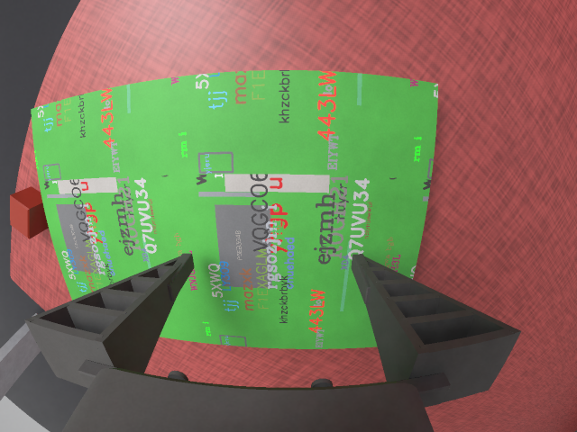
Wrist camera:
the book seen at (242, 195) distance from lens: 14.1 cm
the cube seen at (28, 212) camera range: 14.2 cm
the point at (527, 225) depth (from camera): 16.2 cm
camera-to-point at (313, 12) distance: 12.5 cm
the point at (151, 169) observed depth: 13.8 cm
